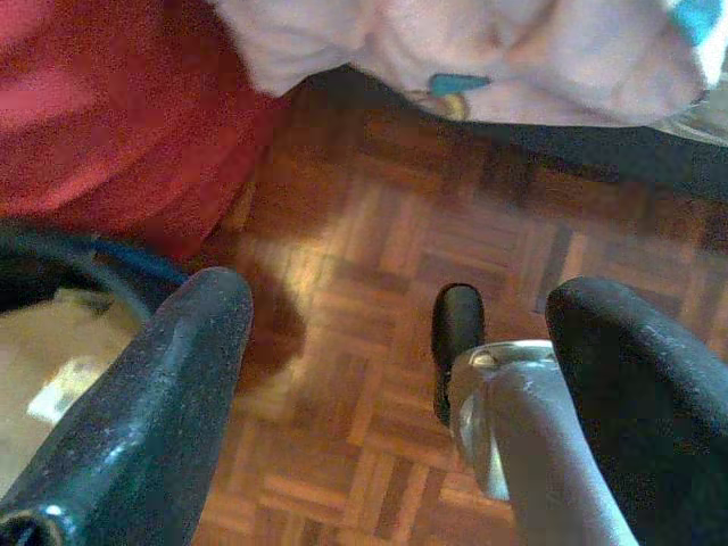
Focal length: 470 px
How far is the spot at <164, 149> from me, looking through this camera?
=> The depth is 419 millimetres.
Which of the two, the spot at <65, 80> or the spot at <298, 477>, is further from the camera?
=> The spot at <298, 477> is deeper.
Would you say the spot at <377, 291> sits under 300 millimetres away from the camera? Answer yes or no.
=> no
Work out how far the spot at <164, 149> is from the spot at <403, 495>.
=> 539 millimetres
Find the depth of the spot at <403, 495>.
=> 643 millimetres, roughly.
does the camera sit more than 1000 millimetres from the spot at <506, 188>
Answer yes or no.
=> no
